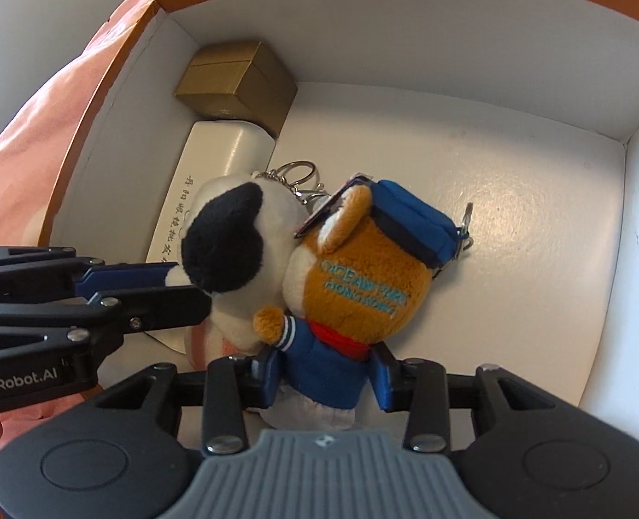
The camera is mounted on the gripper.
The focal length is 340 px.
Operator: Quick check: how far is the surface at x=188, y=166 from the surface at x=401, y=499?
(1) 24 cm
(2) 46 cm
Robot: (1)
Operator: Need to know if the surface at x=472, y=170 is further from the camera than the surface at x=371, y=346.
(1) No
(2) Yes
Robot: (2)
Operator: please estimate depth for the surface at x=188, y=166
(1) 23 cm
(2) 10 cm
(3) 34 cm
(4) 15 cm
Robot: (1)
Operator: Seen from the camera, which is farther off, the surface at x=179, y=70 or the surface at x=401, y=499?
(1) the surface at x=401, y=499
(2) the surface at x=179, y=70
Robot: (2)
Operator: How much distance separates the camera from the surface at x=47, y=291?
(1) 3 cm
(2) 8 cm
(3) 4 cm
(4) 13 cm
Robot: (4)
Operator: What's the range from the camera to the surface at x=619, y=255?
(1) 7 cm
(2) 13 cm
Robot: (2)
